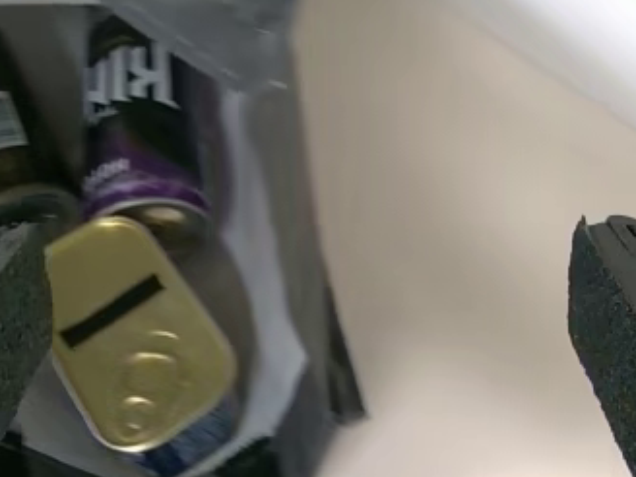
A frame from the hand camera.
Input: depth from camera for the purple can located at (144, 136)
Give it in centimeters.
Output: about 33.1 centimeters
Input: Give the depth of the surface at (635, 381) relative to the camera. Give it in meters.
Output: about 0.089 meters
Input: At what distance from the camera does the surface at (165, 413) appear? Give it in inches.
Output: about 11.2 inches
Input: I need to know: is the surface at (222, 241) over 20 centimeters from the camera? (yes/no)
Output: yes
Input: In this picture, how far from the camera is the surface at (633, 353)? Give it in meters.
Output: about 0.089 meters
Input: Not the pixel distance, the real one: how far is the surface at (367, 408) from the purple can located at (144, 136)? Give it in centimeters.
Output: about 15.0 centimeters
